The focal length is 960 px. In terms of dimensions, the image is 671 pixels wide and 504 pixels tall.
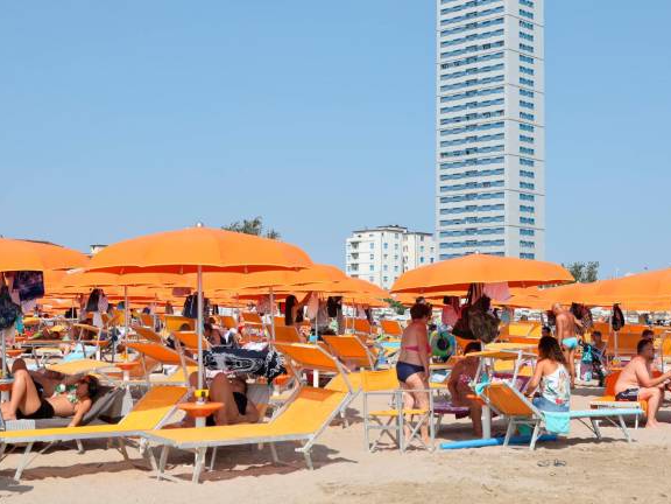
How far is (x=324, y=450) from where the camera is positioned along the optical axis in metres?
8.42

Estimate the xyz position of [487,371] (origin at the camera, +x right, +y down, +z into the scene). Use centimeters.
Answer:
(150, 118, 946)

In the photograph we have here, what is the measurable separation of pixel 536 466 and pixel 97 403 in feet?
11.7

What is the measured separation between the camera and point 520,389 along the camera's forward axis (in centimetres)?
924

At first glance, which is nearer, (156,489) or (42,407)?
(156,489)

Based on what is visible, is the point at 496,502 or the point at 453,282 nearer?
the point at 496,502

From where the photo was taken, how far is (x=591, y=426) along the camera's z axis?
30.3 feet

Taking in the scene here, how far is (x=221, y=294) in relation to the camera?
21715mm

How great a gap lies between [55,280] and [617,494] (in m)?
10.6

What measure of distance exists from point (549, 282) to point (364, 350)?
6.78 feet

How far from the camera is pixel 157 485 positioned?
6.72m

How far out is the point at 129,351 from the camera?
725 inches

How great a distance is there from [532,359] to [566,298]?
1.06 metres

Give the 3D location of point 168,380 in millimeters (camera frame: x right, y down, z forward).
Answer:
(-1865, 1436, 10757)

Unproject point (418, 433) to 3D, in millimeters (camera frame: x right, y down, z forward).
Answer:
(818, 1778, 9426)

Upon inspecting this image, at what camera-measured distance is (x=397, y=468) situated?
7361 millimetres

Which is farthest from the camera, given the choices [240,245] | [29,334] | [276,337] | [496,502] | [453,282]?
[29,334]

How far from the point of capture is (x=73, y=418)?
7870 mm

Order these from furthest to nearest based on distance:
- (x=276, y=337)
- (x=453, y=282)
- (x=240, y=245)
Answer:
(x=276, y=337) > (x=453, y=282) > (x=240, y=245)

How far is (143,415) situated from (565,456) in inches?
137

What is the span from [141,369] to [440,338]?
4.25 meters

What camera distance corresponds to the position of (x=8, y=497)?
6.25 m
